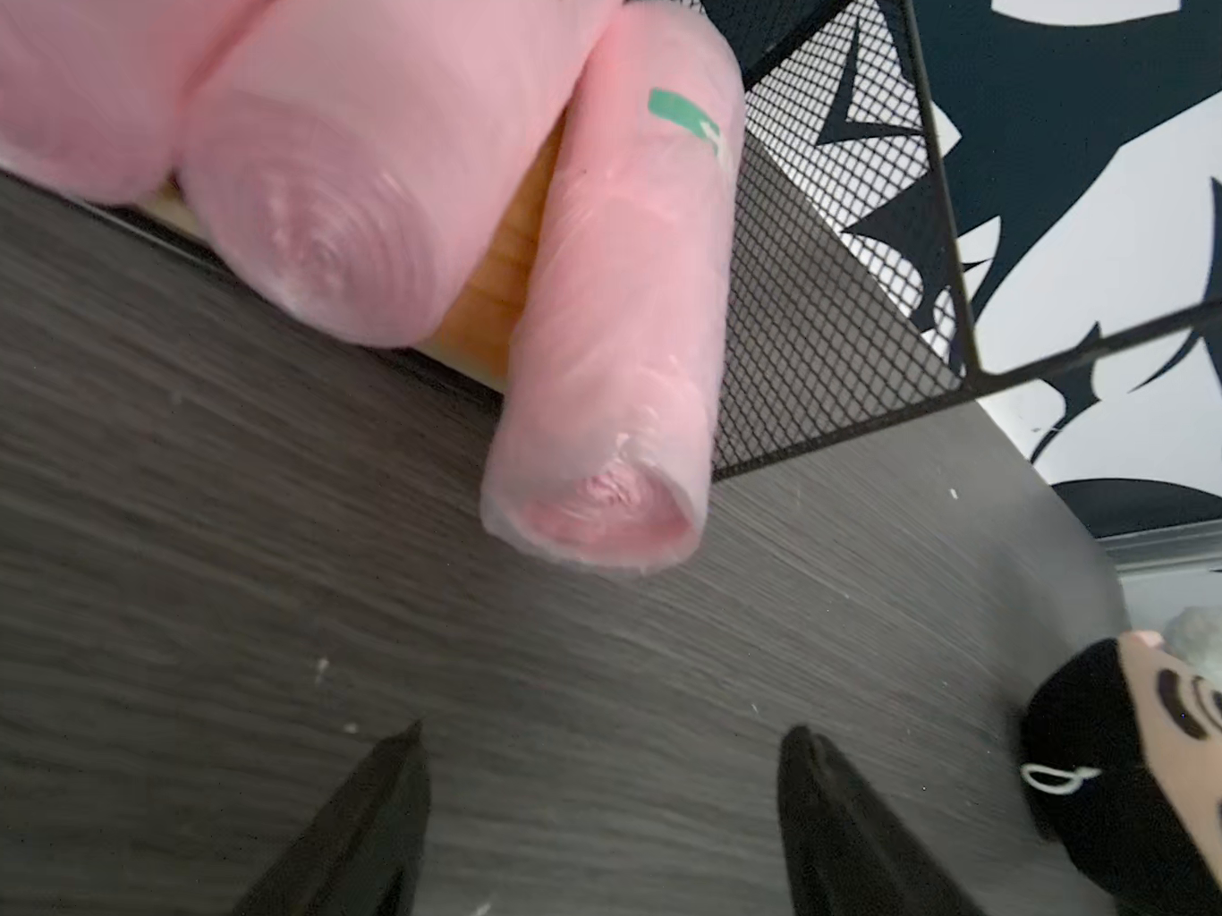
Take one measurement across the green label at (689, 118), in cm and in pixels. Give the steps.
Actual span ≈ 2.1 cm
Endpoints: (650, 94), (722, 139)
Apparent span = √((722 − 650)² + (139 − 94)²) = 85 px
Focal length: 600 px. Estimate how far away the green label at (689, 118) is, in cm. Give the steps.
Depth = focal length × actual span / apparent span = 600 × 2.1 / 85 = 14.8 cm
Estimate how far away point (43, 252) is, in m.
0.103
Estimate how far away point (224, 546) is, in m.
0.109
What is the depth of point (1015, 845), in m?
0.290
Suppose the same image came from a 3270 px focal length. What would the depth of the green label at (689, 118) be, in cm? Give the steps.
Depth = focal length × actual span / apparent span = 3270 × 2.1 / 85 = 80.8 cm
